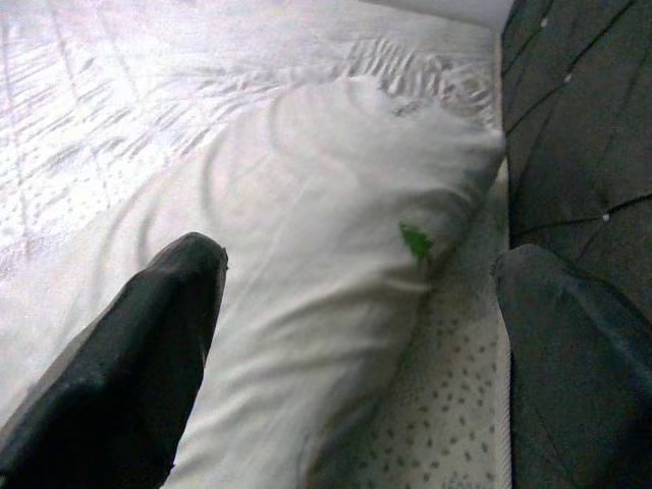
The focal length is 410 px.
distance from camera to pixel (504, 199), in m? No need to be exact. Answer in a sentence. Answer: The z-distance from the camera to pixel (504, 199) is 0.67 meters.
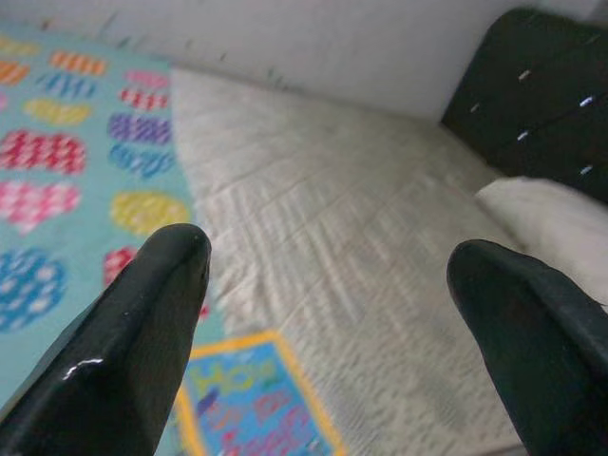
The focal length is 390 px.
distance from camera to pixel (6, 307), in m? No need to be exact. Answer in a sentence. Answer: The z-distance from the camera to pixel (6, 307) is 0.44 meters.
